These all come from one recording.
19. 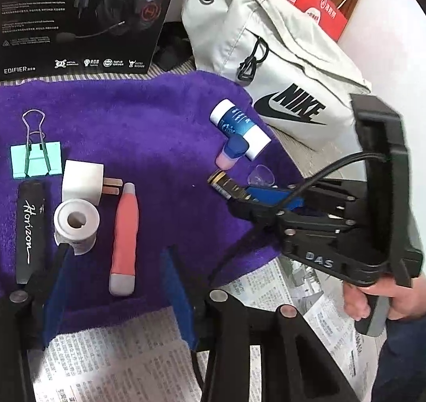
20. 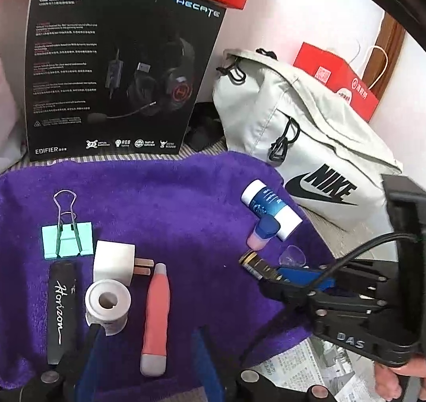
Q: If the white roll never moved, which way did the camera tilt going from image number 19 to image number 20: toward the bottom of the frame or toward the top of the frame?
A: toward the top of the frame
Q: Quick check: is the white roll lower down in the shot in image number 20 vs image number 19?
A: yes
